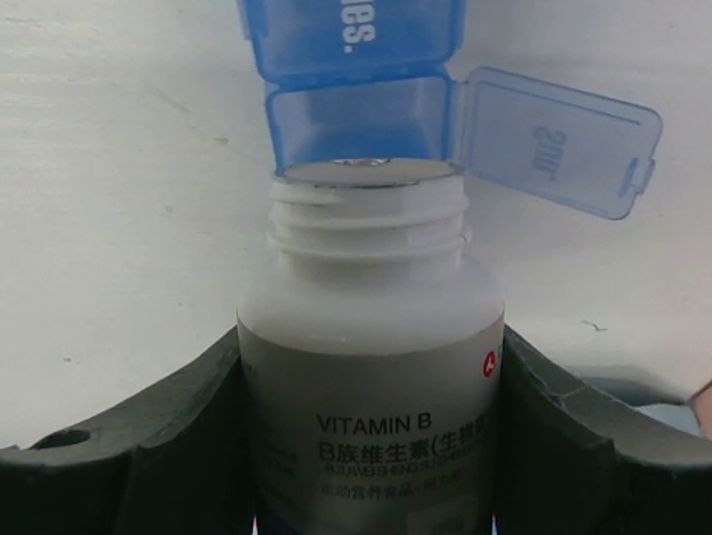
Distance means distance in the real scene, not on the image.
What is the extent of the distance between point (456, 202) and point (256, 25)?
46mm

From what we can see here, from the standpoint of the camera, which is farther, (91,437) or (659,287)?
(659,287)

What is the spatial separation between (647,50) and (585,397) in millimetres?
98

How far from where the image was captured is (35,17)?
118mm

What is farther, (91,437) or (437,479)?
(437,479)

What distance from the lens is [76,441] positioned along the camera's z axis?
75 mm

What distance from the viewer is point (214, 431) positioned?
9.4 cm

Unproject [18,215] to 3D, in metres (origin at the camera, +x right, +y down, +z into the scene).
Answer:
(-0.087, -0.013, 0.155)

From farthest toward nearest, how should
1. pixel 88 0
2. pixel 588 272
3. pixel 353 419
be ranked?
pixel 588 272 → pixel 88 0 → pixel 353 419

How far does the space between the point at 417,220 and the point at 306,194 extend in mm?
18

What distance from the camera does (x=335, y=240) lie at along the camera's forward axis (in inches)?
3.74

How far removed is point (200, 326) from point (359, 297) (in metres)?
0.118

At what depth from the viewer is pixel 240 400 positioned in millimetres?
110

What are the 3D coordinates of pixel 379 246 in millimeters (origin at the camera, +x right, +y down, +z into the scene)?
(4, -3, 94)

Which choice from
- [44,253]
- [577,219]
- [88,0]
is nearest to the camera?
[88,0]

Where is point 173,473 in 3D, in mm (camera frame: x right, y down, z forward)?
(-23, 26, 77)

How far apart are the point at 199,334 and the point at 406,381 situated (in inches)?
4.93

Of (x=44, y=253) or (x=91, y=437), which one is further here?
(x=44, y=253)

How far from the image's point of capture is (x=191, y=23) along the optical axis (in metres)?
0.123

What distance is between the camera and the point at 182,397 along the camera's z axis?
0.307 feet

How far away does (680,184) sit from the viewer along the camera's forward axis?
182mm

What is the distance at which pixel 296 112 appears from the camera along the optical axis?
11.8cm

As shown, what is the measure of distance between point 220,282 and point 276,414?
90 mm
